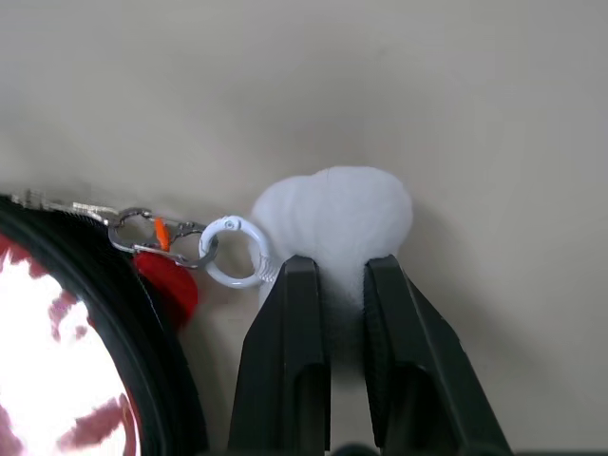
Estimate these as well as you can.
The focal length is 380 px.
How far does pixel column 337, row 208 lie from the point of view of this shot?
Roughly 8.5 centimeters from the viewpoint.
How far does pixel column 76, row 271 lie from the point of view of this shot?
Roughly 10.6 centimeters from the viewpoint.
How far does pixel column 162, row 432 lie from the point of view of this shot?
Roughly 10.3 centimeters from the viewpoint.
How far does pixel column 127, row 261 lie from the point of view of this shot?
Roughly 11.3 centimeters from the viewpoint.
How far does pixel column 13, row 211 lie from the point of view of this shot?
Roughly 10.8 centimeters from the viewpoint.
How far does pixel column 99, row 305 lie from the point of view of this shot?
Roughly 10.5 centimeters from the viewpoint.
